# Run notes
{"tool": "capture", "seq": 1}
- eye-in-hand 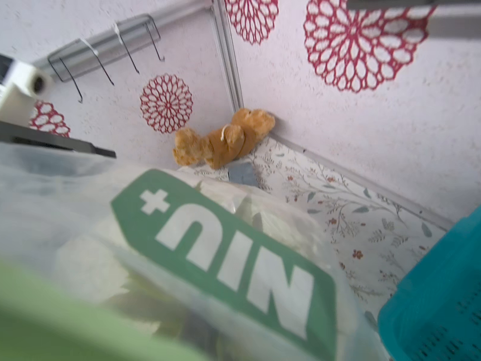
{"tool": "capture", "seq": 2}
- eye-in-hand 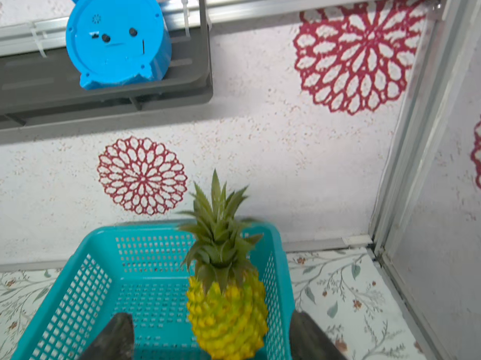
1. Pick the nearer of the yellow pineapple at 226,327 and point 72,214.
yellow pineapple at 226,327
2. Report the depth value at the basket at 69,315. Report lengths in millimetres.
377
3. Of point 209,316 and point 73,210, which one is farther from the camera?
point 73,210
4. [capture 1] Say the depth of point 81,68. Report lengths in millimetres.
433
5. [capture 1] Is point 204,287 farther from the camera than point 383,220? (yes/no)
no
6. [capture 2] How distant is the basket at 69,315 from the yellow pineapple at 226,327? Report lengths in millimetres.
259
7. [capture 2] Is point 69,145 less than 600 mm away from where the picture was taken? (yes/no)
yes
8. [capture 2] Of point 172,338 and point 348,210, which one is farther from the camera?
point 348,210
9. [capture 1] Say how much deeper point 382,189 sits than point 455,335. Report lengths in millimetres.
184
